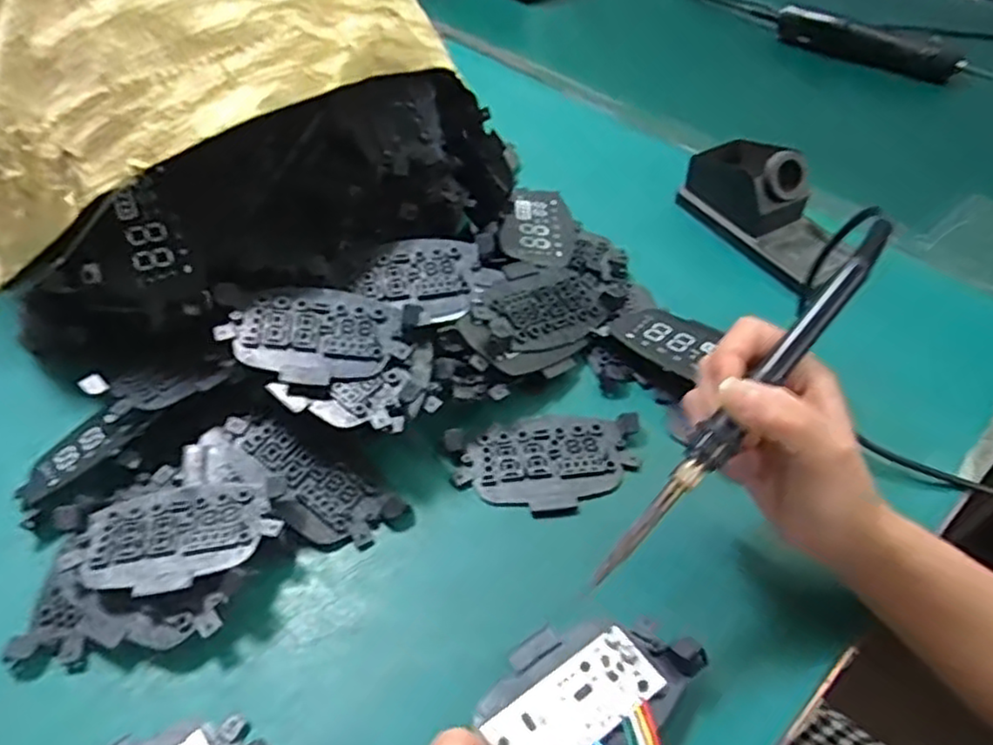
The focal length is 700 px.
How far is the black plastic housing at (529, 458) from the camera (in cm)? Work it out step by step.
Edges: (451, 480), (636, 456)
True span parallel to the image plane ≈ 11.5 cm
Span in the image = √((636 − 451)² + (480 − 456)²) = 187 px
Depth = focal length × true span ÷ span in the image = 700 × 11.5 ÷ 187 = 43.0 cm
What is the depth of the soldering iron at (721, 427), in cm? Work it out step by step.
Edges: (867, 210), (597, 585)
True span parallel to the image plane ≈ 21.0 cm
Span in the image = √((867 − 597)² + (585 − 210)²) = 462 px
Depth = focal length × true span ÷ span in the image = 700 × 21.0 ÷ 462 = 31.8 cm
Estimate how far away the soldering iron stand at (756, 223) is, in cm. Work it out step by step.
Edges: (692, 156), (819, 254)
True span parallel to the image plane ≈ 12.8 cm
Span in the image = √((819 − 692)² + (254 − 156)²) = 160 px
Depth = focal length × true span ÷ span in the image = 700 × 12.8 ÷ 160 = 56.0 cm
